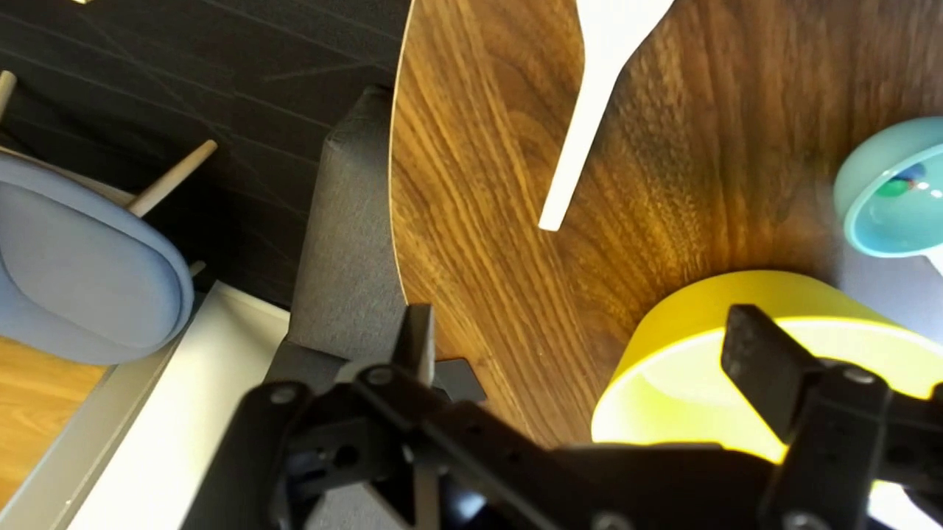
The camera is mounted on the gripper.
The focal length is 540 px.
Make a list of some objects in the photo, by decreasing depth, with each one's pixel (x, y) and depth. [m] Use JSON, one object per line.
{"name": "blue chair", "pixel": [83, 278], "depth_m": 1.402}
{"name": "yellow bowl", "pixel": [670, 384], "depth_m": 0.361}
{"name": "light blue cup", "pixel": [888, 192], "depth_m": 0.238}
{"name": "white plastic spatula", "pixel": [612, 31], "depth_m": 0.219}

